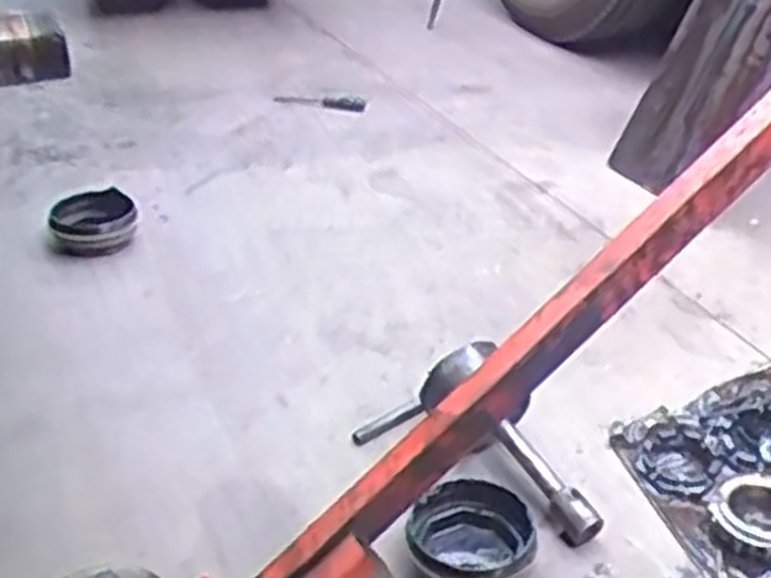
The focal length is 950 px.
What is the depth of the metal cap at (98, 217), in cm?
182.2
